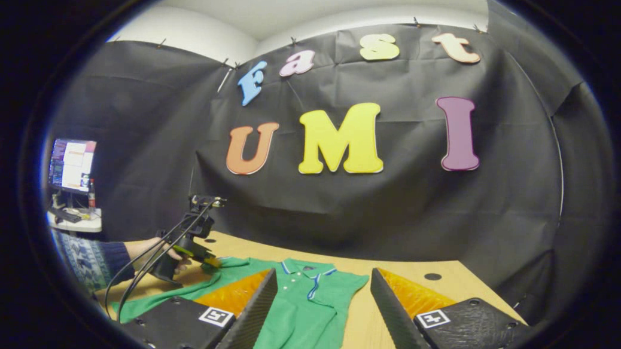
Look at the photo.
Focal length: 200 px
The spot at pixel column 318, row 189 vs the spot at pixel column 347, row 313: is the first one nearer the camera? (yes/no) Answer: No
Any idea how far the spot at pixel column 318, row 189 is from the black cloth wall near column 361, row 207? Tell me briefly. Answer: Best guess: 0.186 meters.
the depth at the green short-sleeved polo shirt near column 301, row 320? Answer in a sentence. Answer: It's 0.272 meters away.
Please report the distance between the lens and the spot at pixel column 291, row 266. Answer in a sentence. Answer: Its depth is about 0.531 meters.
